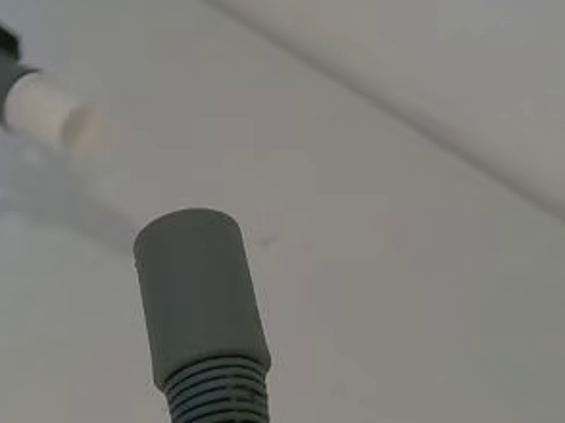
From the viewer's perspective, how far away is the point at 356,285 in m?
0.443

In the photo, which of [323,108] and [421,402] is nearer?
[421,402]

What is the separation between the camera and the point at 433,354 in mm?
416

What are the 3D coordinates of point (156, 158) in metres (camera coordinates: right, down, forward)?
(-0.084, -0.034, 0.501)

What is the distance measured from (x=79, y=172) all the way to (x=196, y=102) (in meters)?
0.104

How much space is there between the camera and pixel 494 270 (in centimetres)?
46.1

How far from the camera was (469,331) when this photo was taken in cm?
42.9

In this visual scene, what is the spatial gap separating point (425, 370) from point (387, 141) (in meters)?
0.180

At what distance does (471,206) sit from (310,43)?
0.189 m

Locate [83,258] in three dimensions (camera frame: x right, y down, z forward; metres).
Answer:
(-0.117, 0.027, 0.437)

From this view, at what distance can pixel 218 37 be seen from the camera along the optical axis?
600 millimetres

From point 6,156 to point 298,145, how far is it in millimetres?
194

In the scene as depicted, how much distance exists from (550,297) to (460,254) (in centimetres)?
5.6

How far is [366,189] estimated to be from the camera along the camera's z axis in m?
0.498

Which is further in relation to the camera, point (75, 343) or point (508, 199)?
point (508, 199)

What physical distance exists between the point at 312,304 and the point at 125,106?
207 millimetres

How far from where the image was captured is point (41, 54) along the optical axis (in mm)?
569

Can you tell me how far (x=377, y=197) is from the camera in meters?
0.493

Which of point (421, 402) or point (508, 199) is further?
point (508, 199)

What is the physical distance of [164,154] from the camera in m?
0.503

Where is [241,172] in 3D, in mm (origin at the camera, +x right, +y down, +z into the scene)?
(-28, -25, 499)
